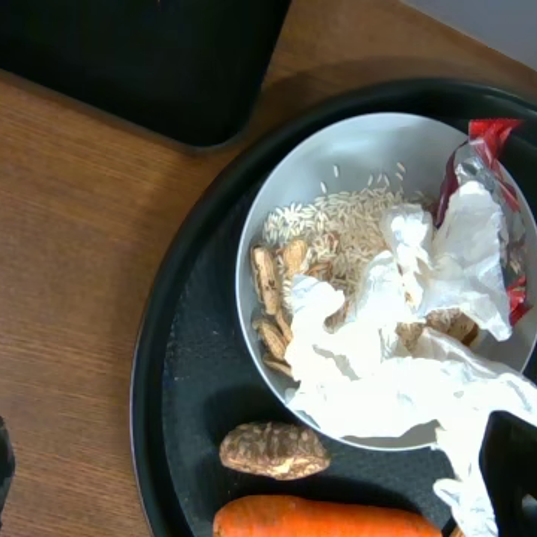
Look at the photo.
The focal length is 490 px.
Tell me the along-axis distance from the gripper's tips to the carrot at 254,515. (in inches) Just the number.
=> 4.0
